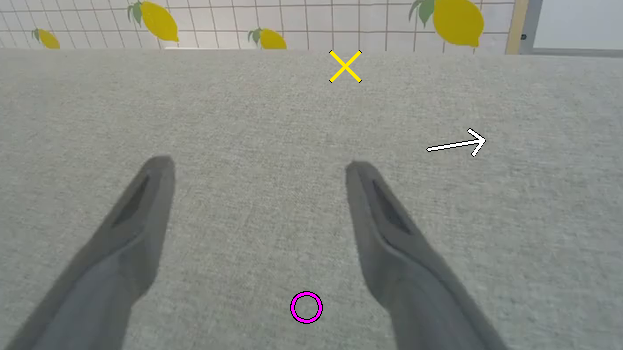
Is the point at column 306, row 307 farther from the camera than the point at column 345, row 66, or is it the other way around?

the point at column 345, row 66

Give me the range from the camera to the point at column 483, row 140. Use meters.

approximately 0.208 metres

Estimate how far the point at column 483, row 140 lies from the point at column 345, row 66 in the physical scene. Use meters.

approximately 0.108 metres

